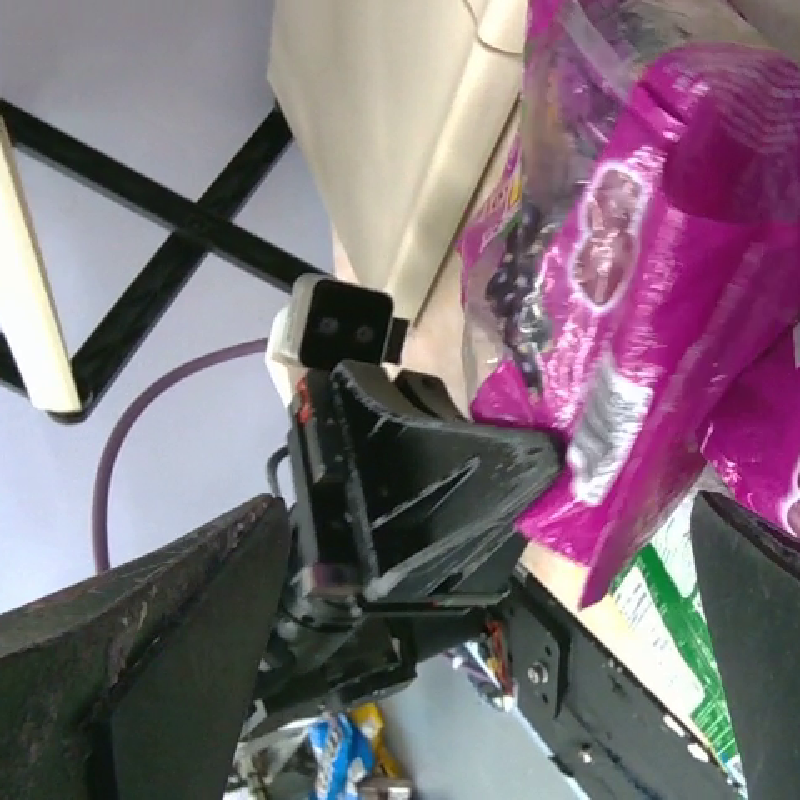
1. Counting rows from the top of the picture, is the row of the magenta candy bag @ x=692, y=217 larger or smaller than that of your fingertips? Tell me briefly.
The row number is smaller for the magenta candy bag @ x=692, y=217.
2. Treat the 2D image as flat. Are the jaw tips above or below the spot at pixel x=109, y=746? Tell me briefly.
In the 2D image, the jaw tips are above the spot at pixel x=109, y=746.
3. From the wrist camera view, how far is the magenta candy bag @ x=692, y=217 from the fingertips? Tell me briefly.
Something like 7.1 centimetres.
